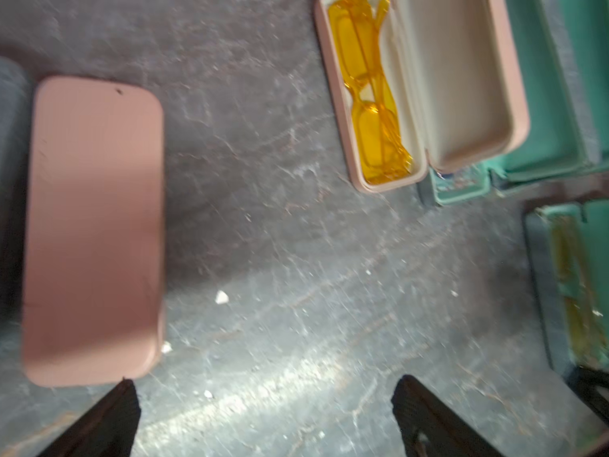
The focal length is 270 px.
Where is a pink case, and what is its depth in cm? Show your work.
Pixel: (93, 282)
Endpoints: (91, 383), (98, 80)
Apparent size = sqrt((98 - 91)**2 + (383 - 80)**2) = 303 px
Real size ~ 16.1 cm
Distance from the camera = focal length * real size / apparent size = 270 * 16.1 / 303 = 14.3 cm
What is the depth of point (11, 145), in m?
0.14
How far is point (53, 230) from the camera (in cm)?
14.7
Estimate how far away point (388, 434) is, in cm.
22.8
